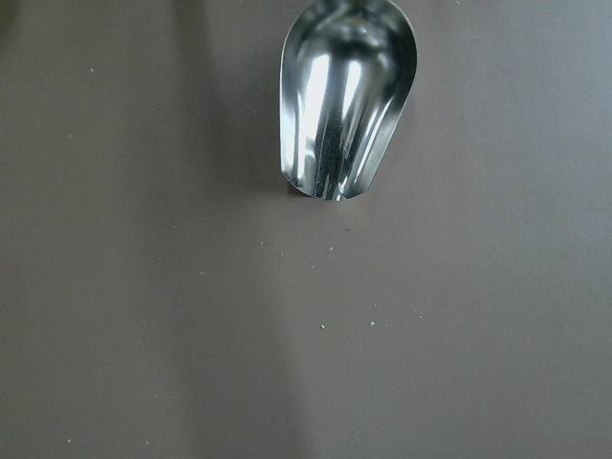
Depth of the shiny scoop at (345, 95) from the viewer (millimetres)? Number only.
331
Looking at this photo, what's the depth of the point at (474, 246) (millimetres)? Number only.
349
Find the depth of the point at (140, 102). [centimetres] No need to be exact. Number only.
36
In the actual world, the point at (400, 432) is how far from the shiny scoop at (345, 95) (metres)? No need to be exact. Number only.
0.27
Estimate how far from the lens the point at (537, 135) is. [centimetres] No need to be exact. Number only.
35
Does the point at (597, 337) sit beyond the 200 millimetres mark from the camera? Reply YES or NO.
YES
